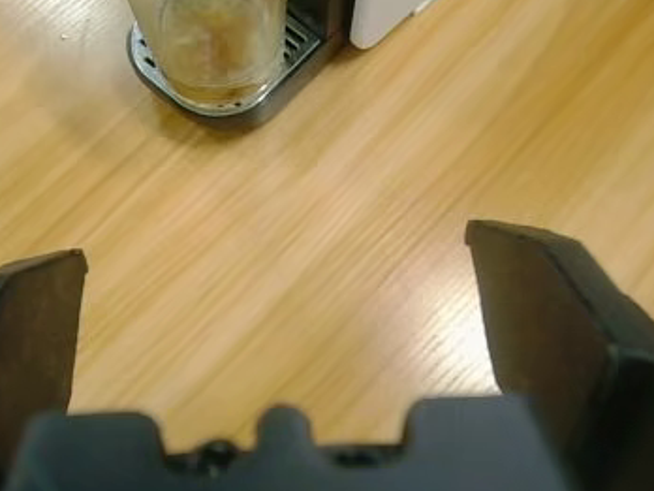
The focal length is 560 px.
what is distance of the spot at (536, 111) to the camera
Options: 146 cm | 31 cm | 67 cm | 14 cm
31 cm
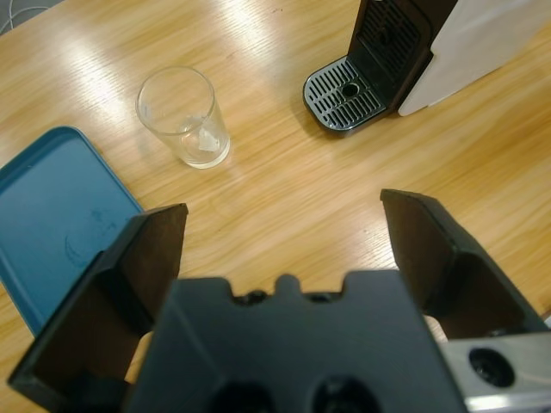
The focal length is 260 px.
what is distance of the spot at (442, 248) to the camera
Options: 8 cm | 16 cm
8 cm
